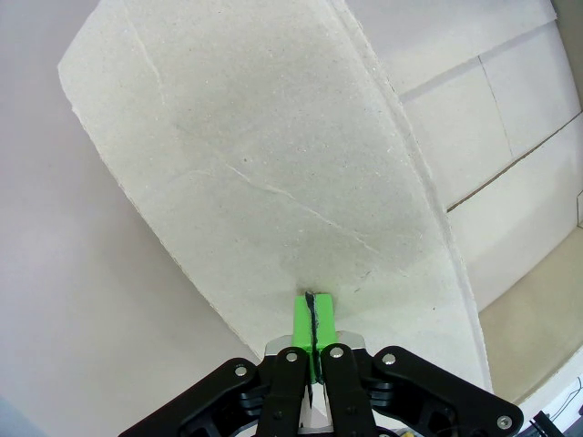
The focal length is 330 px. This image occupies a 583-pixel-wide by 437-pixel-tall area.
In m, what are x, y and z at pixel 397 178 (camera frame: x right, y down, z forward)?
(0.039, -0.016, 0.113)

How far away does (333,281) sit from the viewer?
0.14 m

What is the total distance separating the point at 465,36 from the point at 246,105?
0.19m

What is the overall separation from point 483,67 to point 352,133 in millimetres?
178

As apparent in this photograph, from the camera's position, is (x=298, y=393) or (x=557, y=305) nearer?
(x=298, y=393)

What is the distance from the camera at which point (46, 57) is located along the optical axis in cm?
15.6

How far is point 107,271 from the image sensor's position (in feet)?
0.70

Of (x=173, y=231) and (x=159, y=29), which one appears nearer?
(x=159, y=29)

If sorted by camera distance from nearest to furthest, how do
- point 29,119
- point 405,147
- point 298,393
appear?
point 298,393, point 405,147, point 29,119

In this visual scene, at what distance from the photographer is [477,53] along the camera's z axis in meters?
0.20

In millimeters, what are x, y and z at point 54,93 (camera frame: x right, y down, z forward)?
(-155, -85, 166)

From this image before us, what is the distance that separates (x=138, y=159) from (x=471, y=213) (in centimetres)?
23.7

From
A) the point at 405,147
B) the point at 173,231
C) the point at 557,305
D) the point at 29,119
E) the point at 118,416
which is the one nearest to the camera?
the point at 405,147

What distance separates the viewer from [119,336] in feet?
0.76

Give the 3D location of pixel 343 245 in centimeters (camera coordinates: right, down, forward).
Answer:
(2.1, 0.9, 12.7)

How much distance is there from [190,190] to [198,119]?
0.03 m

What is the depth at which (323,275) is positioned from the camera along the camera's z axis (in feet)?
0.44

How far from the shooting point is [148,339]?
0.23 m

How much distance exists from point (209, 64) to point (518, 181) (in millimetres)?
262

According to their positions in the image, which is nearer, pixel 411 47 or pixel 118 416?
pixel 411 47

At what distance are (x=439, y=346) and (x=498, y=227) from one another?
0.16 metres

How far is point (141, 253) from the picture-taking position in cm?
21.2

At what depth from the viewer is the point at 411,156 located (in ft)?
0.36
